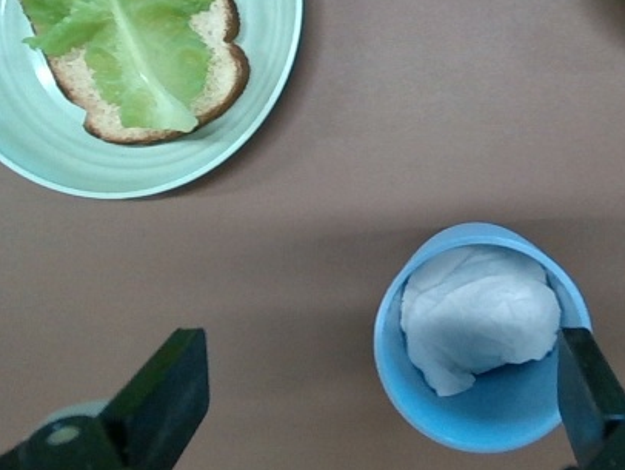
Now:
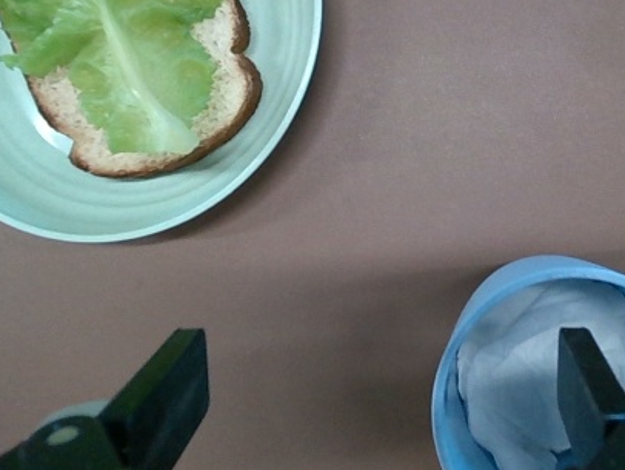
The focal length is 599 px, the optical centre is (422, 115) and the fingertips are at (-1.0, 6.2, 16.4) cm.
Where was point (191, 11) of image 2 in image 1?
[189, 4]
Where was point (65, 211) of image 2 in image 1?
[80, 171]
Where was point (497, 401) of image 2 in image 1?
[432, 334]
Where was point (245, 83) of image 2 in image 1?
[235, 69]
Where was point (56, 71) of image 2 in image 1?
[71, 51]
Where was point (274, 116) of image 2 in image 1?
[260, 97]
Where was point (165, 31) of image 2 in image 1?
[167, 22]
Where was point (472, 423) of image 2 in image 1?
[410, 349]
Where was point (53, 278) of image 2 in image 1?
[68, 226]
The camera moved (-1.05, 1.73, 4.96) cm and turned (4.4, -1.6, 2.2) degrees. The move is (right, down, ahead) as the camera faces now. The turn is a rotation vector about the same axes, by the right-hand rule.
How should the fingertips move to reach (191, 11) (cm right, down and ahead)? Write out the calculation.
Match in image 1: (189, 4)
Lens distortion: small
Without the rotation = (189, 4) rotated by (-4.4, 1.6, -2.2) degrees = (207, 60)
Shift in y = 60 - 11 = 49 px
Pixels from centre = 60 - 115 = -55 px
Depth = (focal length * move down - pixels from centre * move ahead) / shift = (599 * 1.73 - (-55) * 4.96) / 49 = (1036.27 - (-272.8)) / 49 = 1309.07 / 49 = 26.7 cm
Right of the camera = (x - centre x) * depth / focal length = (191 - 422) * 26.7 / 599 = -10.3 cm
Down from the camera = (y - centre y) * depth / focal length = (11 - 115) * 26.7 / 599 = -4.6 cm
Offset = (right, down, depth) - fingertips = (-10.3, -4.6, 26.7) - (-1.0, 6.2, 16.4) = (-9.3, -10.8, 10.3) cm
If I closed now, would that point be between the fingertips? no
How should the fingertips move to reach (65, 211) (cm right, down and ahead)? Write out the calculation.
Match in image 1: (80, 171)
Lens distortion: small
Without the rotation = (80, 171) rotated by (-4.4, 1.6, -2.2) degrees = (102, 229)
Shift in x = 102 - 65 = 37 px
Pixels from centre = 102 - 422 = -320 px
Depth = (focal length * move right - pixels from centre * move ahead) / shift = (599 * (-1.05) - (-320) * 4.96) / 37 = (-628.95 - (-1587.2)) / 37 = 958.25 / 37 = 25.9 cm
Right of the camera ≈ -15.6 cm
Down from the camera ≈ 4.2 cm
Offset = (right, down, depth) - fingertips = (-15.6, 4.2, 25.9) - (-1.0, 6.2, 16.4) = (-14.6, -2.0, 9.5) cm
If I closed now, would that point be between the fingertips? no
